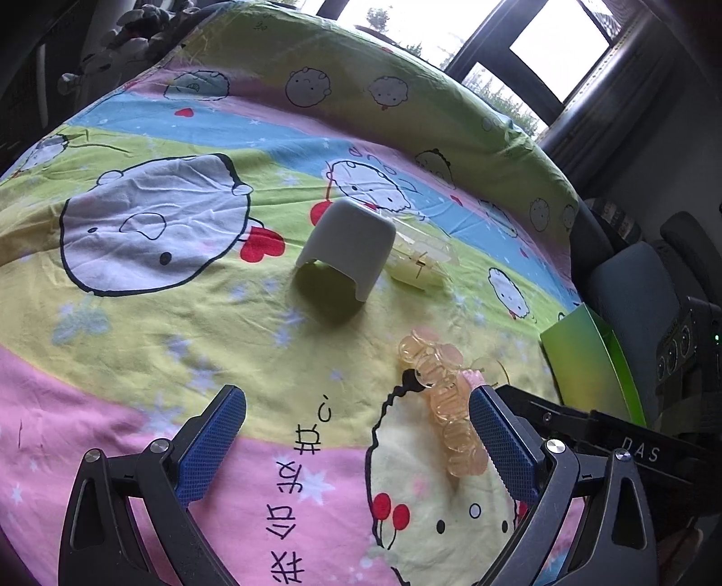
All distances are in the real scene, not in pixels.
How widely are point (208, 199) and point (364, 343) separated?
15.8 cm

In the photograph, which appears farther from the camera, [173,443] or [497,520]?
[497,520]

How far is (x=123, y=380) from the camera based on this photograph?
0.304 feet

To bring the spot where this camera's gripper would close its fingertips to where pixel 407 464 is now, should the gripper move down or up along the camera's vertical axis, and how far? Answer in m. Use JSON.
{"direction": "down", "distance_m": 0.048}

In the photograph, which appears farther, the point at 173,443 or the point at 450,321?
the point at 450,321

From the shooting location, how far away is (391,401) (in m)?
0.154

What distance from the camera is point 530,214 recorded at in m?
0.536

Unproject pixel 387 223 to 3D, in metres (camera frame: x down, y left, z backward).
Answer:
(-0.053, -0.018, -0.166)

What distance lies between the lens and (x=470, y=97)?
435 mm

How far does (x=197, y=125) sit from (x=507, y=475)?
0.385 metres

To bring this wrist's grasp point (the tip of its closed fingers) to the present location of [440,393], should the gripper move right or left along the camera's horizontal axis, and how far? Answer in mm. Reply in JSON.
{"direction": "right", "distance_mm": 49}

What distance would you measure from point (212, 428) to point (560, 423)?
0.500 feet

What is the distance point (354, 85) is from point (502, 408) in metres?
0.509

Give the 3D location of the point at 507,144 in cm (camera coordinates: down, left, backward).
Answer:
(-37.5, -33.9, -48.5)

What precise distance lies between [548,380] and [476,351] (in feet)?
0.410

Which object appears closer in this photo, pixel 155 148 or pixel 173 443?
pixel 173 443

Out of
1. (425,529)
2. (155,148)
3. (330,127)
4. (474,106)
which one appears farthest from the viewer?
(474,106)

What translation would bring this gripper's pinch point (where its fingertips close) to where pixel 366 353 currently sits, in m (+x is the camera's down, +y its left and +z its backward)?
(-0.008, -0.005, -0.036)

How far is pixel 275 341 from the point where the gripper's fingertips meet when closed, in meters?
0.051

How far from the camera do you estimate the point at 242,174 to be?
0.212 m

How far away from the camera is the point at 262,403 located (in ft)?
0.409

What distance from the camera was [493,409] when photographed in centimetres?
9.1

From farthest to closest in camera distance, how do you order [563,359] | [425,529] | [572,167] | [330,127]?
[572,167] > [330,127] > [563,359] > [425,529]

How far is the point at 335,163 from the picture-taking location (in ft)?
0.958

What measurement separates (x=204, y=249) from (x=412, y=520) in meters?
0.199

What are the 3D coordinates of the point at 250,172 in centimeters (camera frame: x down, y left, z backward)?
(-12.3, 9.8, -21.8)

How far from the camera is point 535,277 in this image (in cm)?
40.6
